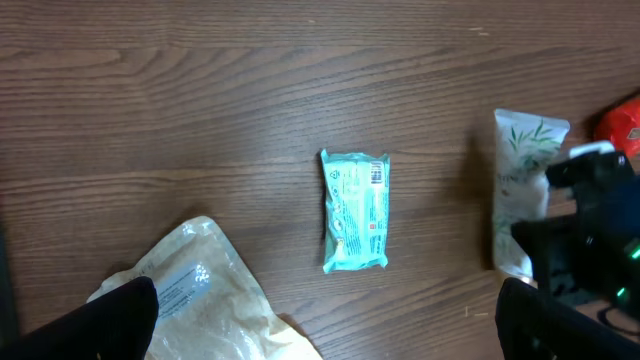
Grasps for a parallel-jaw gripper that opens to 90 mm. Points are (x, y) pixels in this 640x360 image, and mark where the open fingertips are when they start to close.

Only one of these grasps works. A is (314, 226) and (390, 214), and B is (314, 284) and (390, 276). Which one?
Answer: A

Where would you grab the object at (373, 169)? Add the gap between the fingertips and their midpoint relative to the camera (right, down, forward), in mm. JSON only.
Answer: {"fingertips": [[314, 210], [390, 209]], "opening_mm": 90, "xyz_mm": [35, 33, 368]}

